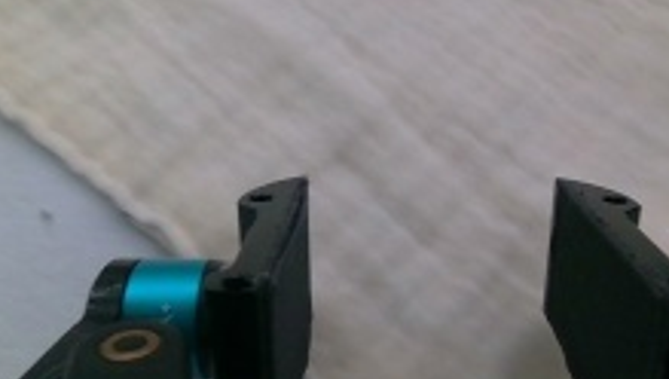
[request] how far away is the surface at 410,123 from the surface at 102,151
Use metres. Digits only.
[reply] 0.061
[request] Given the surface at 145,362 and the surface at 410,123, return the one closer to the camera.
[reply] surface at 145,362
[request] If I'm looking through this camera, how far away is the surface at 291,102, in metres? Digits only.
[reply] 0.139
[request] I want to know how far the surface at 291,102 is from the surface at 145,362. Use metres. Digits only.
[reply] 0.082
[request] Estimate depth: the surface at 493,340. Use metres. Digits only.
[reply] 0.114
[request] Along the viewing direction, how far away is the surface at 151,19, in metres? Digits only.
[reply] 0.149
